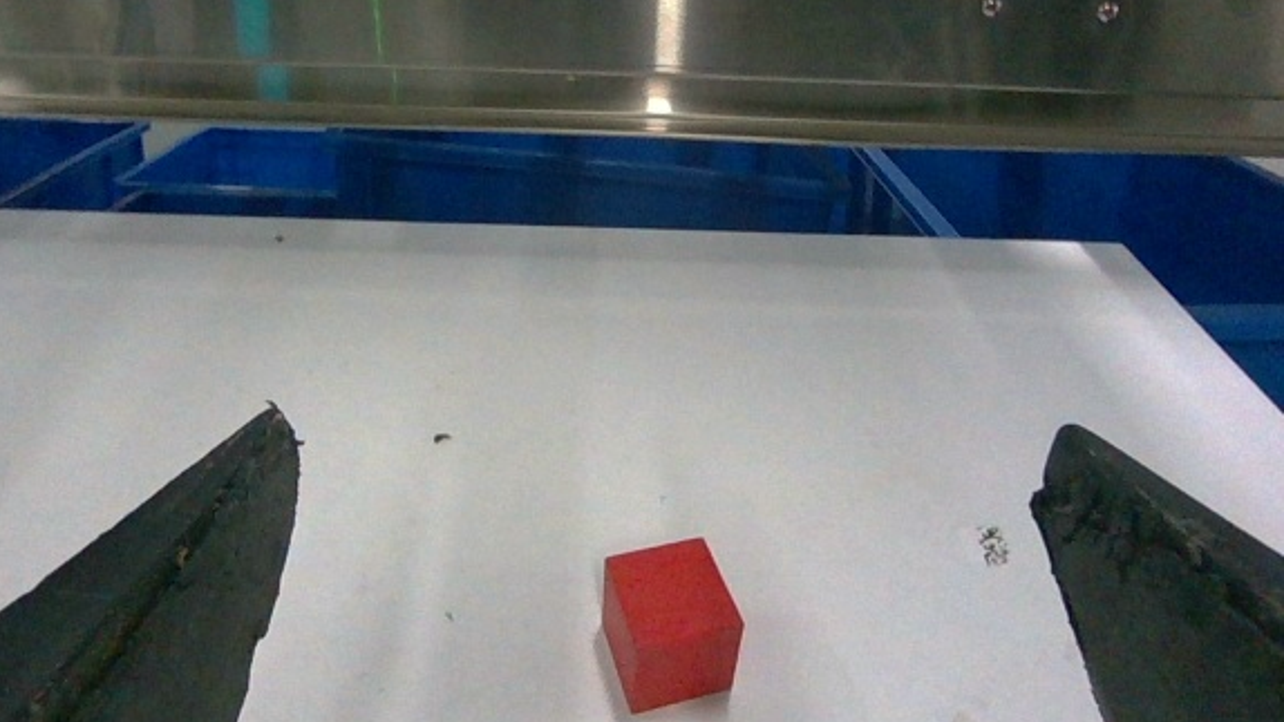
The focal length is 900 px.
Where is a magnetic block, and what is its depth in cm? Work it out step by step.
Pixel: (669, 620)
Opposite edges: (653, 549), (691, 701)
Apparent size = sqrt((691 - 653)**2 + (701 - 549)**2) = 157 px
Actual size ~ 4.7 cm
Distance = focal length * actual size / apparent size = 900 * 4.7 / 157 = 26.9 cm
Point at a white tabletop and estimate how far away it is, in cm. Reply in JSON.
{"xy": [526, 363], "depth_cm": 43.3}
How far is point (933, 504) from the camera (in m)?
0.364
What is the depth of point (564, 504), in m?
0.357
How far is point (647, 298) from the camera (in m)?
0.484
